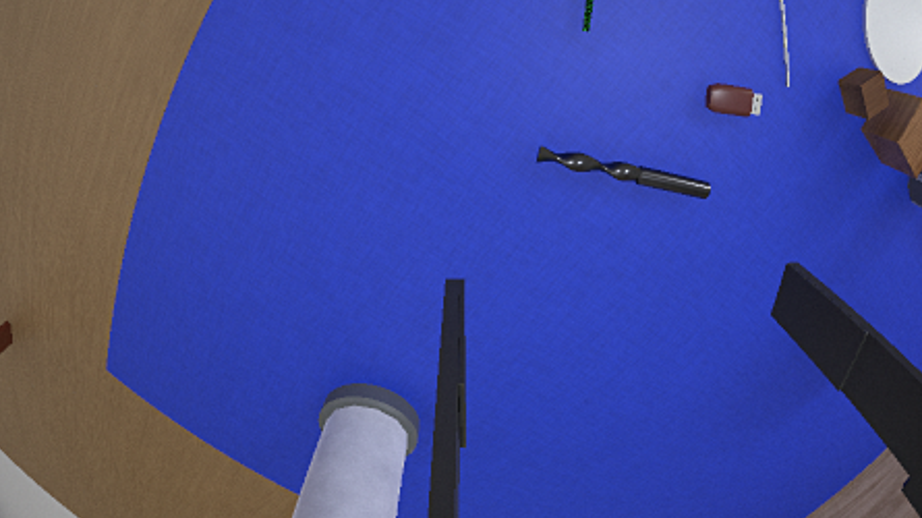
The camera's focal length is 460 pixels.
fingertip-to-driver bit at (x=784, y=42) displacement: 17.5 cm right, 7.7 cm up, 18.0 cm forward
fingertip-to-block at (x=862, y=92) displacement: 23.5 cm right, 5.3 cm up, 15.1 cm forward
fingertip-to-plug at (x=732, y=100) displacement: 12.9 cm right, 3.2 cm up, 17.3 cm forward
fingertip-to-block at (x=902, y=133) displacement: 27.1 cm right, 2.9 cm up, 13.3 cm forward
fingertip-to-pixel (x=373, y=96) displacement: 10.1 cm left, 2.7 cm up, 19.3 cm forward
